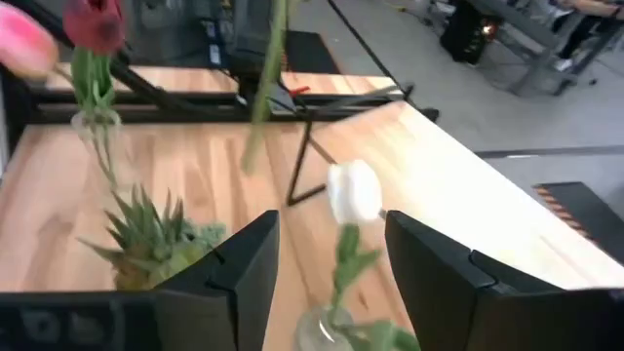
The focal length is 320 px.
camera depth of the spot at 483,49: 304.8 cm
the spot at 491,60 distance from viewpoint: 319.4 cm
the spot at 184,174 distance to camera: 49.3 cm
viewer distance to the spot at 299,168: 52.0 cm
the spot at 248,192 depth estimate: 49.7 cm
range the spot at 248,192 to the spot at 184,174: 10.3 cm
